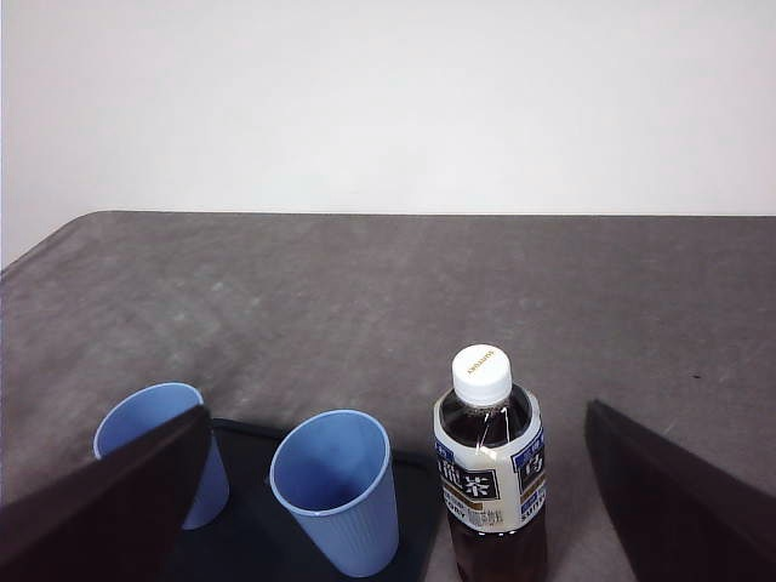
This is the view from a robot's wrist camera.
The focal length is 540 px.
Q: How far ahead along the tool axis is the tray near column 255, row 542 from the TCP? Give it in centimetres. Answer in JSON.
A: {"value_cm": 23.5}
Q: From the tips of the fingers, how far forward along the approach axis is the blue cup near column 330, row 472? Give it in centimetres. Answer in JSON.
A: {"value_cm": 23.8}
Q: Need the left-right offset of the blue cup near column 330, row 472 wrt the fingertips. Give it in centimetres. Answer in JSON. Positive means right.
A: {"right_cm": -5.2}
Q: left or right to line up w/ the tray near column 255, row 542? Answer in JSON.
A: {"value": "left"}
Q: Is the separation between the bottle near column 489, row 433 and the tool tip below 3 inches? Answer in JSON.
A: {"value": false}
